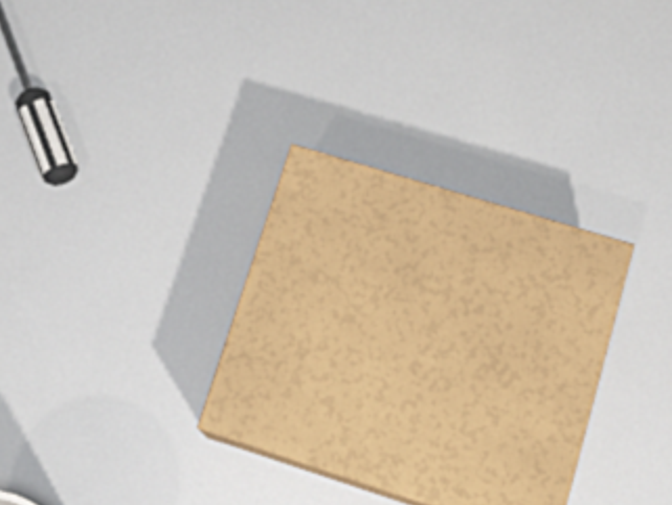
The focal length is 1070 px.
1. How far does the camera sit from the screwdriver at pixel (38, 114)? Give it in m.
About 0.561 m
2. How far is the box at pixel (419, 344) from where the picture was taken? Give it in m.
About 0.488 m
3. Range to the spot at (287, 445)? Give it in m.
About 0.474 m
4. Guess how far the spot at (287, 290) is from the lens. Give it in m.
About 0.491 m
